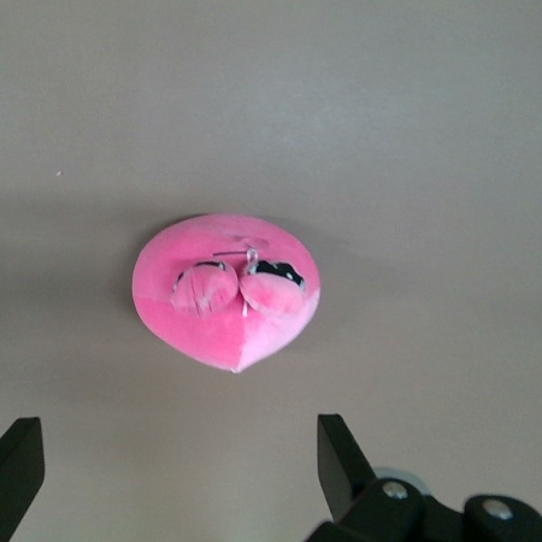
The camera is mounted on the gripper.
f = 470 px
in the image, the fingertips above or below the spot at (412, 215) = below
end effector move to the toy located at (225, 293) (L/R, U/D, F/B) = right: 2.4 centimetres, up: 0.6 centimetres and forward: 20.3 centimetres
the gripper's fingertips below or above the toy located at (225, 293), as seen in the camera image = below
